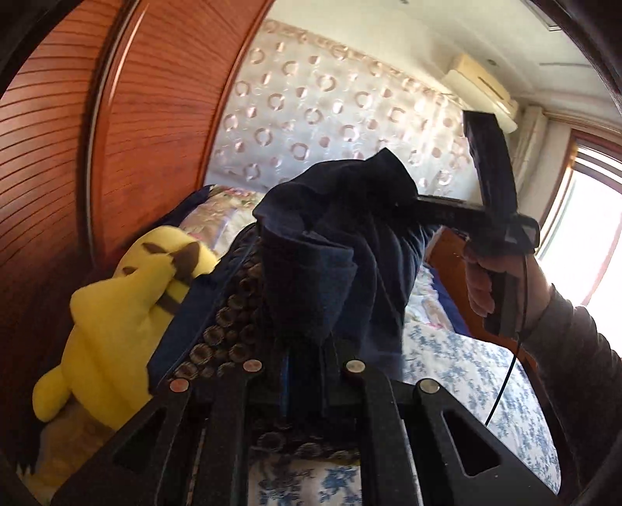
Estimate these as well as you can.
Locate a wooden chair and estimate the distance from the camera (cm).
This photo doesn't show any wooden chair.
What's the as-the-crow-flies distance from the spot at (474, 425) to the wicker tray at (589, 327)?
I don't see the wicker tray anywhere in the frame.
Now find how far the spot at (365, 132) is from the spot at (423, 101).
62 centimetres
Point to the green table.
I don't see any green table in this image.
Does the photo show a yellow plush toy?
yes
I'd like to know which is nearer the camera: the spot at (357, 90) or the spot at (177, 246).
the spot at (177, 246)
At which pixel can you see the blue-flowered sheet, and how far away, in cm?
(486, 374), 31 centimetres
